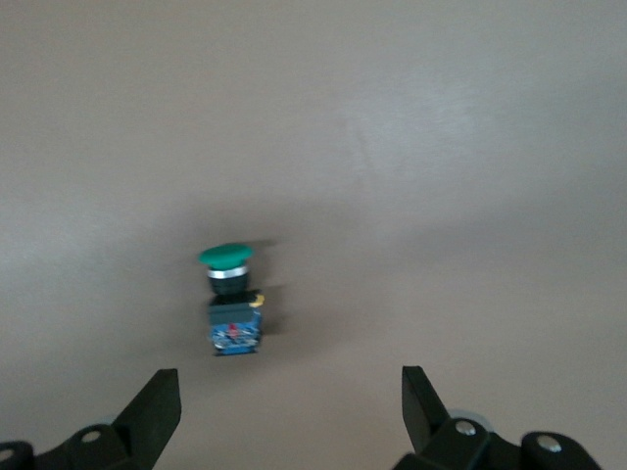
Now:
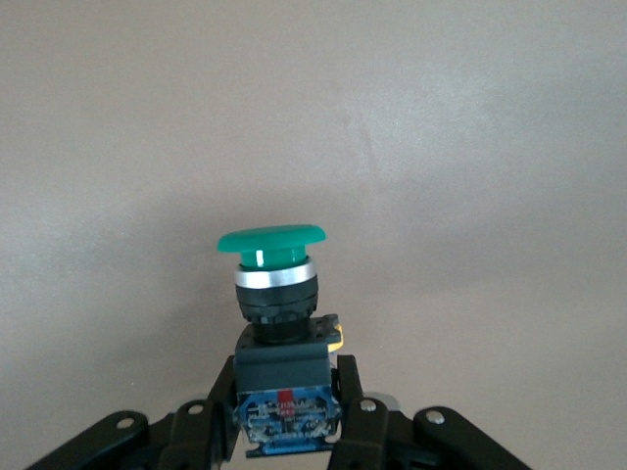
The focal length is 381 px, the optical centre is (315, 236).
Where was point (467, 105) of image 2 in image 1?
[452, 108]
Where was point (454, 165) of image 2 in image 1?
[441, 162]
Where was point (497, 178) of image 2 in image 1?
[480, 173]
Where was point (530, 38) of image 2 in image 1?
[508, 48]
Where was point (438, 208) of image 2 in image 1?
[427, 200]
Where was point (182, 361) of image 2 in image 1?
[200, 338]
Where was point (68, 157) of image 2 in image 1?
[101, 157]
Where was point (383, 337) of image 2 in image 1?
[379, 317]
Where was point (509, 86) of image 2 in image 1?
[490, 90]
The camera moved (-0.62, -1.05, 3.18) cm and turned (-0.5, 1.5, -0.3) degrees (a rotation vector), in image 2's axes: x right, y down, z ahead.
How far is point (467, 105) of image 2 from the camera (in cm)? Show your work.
In image 1: (452, 108)
Lens distortion: small
Without the rotation = (452, 108) rotated by (0.5, -1.5, 0.3) degrees = (442, 106)
Disparity in x = 442 - 467 = -25 px
Pixels from centre = 442 - 315 = 127 px
Depth = (focal length * move right - pixels from centre * move ahead) / disparity = (381 * (-0.62) - 127 * 3.18) / (-25) = (-236.22 - 403.86) / (-25) = -640.08 / (-25) = 25.6 cm
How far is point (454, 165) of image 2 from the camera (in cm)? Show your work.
In image 1: (441, 162)
Lens distortion: small
Without the rotation = (441, 162) rotated by (0.5, -1.5, 0.3) degrees = (431, 160)
Disparity in x = 431 - 454 = -23 px
Pixels from centre = 431 - 315 = 116 px
Depth = (focal length * move right - pixels from centre * move ahead) / disparity = (381 * (-0.62) - 116 * 3.18) / (-23) = (-236.22 - 368.88) / (-23) = -605.1 / (-23) = 26.3 cm
